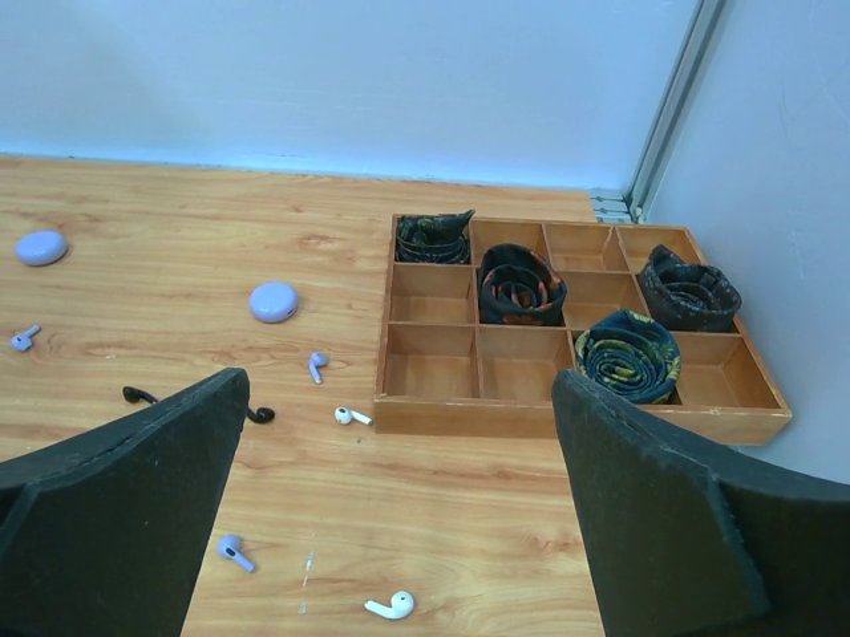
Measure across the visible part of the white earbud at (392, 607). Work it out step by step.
True size ≈ 2.8 cm
Endpoints: (374, 613), (413, 601)
Size in the image = √((413 − 374)² + (613 − 601)²) = 41 px
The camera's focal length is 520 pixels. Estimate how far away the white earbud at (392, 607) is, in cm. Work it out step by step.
Depth = focal length × true size / size in the image = 520 × 2.8 / 41 = 35.5 cm
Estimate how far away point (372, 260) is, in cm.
61.5
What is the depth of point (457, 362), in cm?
50.5
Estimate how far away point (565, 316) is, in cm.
48.9
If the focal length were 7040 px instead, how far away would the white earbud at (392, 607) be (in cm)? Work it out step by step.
Depth = focal length × true size / size in the image = 7040 × 2.8 / 41 = 480.8 cm
